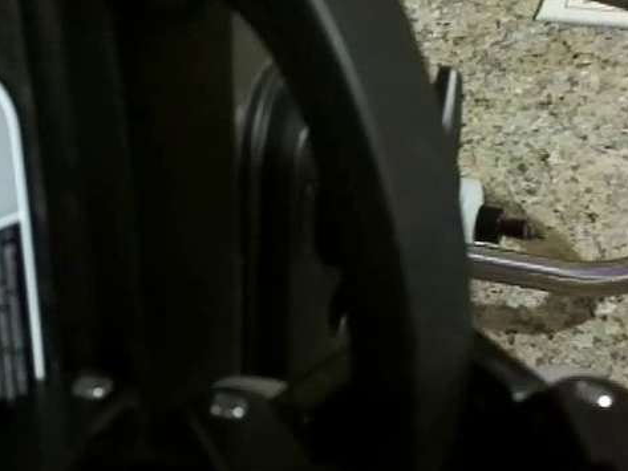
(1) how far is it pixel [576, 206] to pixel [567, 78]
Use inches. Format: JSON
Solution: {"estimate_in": 6}
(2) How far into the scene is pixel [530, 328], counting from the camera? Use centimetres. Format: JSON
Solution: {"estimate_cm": 69}
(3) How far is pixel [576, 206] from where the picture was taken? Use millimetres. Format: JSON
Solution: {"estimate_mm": 774}
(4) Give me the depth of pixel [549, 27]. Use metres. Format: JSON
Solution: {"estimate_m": 0.95}
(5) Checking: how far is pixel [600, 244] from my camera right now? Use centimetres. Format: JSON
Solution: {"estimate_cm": 74}
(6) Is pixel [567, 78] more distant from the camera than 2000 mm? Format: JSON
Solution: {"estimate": false}
